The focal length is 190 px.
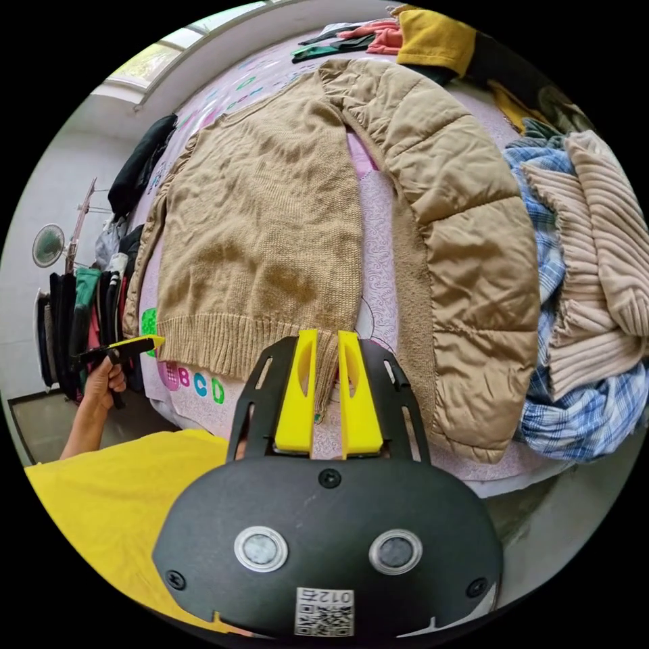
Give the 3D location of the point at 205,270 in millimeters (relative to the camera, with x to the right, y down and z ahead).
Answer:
(-243, -123, 326)

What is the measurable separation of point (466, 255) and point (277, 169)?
0.340m

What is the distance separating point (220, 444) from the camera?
305 millimetres

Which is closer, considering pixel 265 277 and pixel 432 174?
pixel 432 174

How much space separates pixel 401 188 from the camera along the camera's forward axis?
0.549ft

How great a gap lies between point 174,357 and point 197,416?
0.154 m

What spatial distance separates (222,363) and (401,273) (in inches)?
12.34

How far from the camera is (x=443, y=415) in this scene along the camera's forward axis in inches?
6.49

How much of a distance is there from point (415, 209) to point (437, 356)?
0.157 meters

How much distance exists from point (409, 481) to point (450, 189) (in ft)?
0.692

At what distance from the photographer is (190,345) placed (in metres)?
0.345

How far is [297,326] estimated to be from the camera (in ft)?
0.841

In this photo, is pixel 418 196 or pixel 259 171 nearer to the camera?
pixel 418 196

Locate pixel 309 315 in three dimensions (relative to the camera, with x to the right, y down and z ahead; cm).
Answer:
(-2.1, -2.2, 25.2)

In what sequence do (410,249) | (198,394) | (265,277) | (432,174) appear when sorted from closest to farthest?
(432,174), (410,249), (265,277), (198,394)

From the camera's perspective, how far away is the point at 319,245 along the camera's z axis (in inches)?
9.56

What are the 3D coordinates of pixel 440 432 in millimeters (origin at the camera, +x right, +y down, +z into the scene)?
(130, 113, 172)

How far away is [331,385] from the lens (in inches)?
9.41

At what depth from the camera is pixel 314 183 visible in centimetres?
24.0

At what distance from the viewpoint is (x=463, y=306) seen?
14.8cm

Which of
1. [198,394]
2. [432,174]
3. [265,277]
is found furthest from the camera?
[198,394]

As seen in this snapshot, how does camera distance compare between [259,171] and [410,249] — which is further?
[259,171]

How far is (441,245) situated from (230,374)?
0.348m
